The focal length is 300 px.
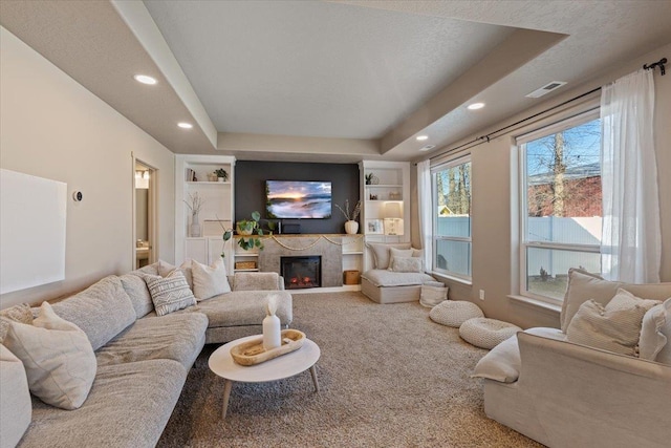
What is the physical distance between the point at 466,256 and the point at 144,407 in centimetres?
416

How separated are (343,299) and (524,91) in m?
3.71

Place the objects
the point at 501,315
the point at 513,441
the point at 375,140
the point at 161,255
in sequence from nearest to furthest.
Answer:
the point at 513,441 → the point at 501,315 → the point at 161,255 → the point at 375,140

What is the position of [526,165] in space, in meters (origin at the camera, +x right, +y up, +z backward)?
(2.14, 0.66, -3.41)

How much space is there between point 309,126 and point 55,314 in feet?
12.0

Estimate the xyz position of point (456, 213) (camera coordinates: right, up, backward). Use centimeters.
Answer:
(185, 16, -466)

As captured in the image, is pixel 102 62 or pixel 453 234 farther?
pixel 453 234

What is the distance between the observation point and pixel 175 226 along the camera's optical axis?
5.05 meters

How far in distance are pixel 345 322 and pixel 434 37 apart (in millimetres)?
3149

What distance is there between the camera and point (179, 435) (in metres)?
1.79

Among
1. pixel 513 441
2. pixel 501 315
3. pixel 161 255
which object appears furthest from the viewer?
pixel 161 255

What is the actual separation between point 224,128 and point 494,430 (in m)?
4.69

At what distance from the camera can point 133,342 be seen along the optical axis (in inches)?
82.5

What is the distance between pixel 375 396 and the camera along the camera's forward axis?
2.20 meters

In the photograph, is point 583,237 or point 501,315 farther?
point 501,315

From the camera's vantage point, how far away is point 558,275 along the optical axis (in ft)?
10.0

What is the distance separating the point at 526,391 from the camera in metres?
1.72

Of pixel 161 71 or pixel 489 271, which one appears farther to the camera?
pixel 489 271

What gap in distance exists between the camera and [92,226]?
2.74 metres

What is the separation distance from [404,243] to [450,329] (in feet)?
7.49

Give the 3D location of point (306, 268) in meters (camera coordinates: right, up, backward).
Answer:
(-0.54, -0.82, -5.70)

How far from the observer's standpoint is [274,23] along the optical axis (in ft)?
7.21

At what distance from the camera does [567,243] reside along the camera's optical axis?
296 cm
